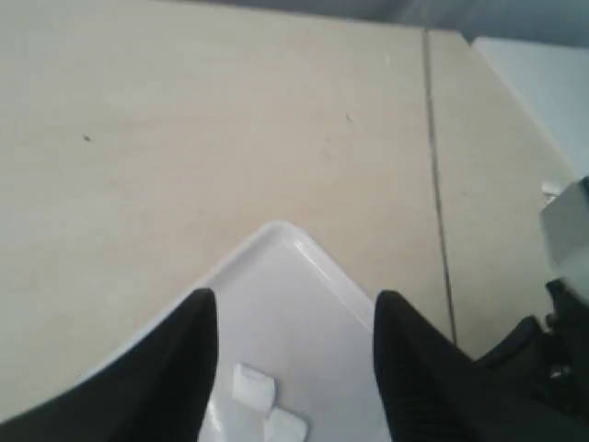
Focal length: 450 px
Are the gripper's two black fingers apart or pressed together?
The two black fingers are apart.
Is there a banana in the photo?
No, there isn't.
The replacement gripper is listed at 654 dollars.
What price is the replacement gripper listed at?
It is listed at 654 dollars.
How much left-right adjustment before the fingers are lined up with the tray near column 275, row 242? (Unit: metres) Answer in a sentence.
That's 0.019 m to the left.
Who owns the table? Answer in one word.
Unknown
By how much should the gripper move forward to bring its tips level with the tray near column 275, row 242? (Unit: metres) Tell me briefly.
0.276 m ahead.
